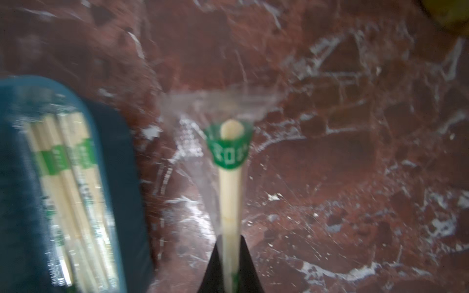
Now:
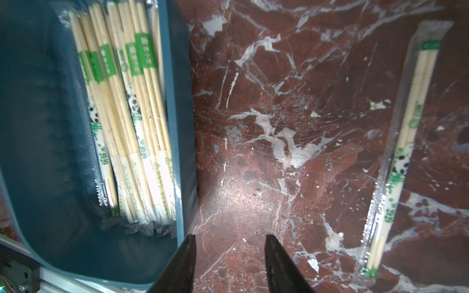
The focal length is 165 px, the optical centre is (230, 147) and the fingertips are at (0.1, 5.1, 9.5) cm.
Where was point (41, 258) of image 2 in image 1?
out of view
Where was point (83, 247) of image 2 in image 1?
out of view
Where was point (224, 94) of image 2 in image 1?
[160, 184]
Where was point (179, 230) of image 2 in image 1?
out of view
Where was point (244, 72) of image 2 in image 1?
[176, 168]
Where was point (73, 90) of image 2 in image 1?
[27, 182]
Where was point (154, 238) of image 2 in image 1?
out of view
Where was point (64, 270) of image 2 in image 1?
out of view
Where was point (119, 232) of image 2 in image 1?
out of view
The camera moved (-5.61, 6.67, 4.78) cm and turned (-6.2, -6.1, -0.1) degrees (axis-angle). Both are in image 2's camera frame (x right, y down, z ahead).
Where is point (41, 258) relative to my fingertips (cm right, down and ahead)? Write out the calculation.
Match in image 1: out of view, so can't triangulate
Depth ≈ 15.2 cm
Right of the camera ≈ -17.5 cm
Down from the camera ≈ 9.7 cm
From the fingertips = (right, down, depth) − fingertips = (-17.5, 9.7, 15.2) − (0.1, 5.1, 9.5) = (-17.6, 4.6, 5.7) cm
If I closed now, would that point be between the fingertips? no
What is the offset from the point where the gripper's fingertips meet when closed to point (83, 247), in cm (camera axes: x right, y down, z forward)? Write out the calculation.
Match in image 1: out of view, so can't triangulate
Depth ≈ 17.3 cm
Right of the camera ≈ -15.4 cm
Down from the camera ≈ 9.9 cm
From the fingertips = (right, down, depth) − fingertips = (-15.4, 9.9, 17.3) − (0.1, 5.1, 9.5) = (-15.5, 4.8, 7.8) cm
If I closed now, would that point be between the fingertips? no
